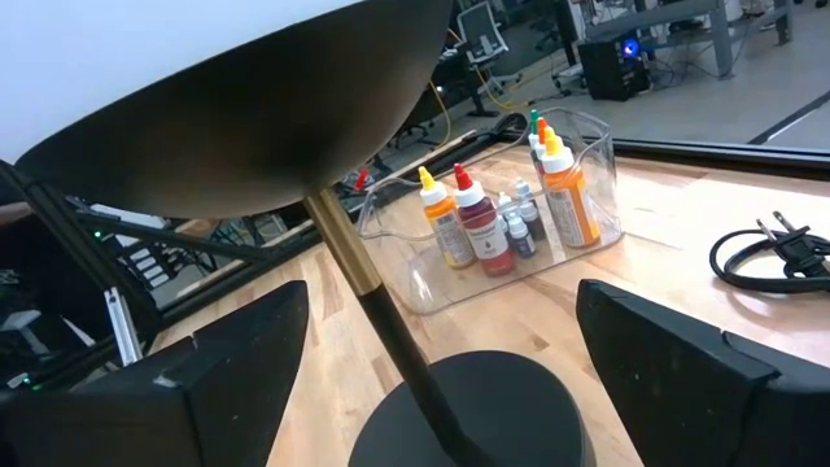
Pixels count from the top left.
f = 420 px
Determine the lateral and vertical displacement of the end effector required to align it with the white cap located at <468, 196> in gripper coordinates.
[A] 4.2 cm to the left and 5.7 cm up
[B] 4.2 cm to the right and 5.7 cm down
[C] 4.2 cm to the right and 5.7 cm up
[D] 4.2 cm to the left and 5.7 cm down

B

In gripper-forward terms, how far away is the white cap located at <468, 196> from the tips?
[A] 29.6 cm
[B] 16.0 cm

A

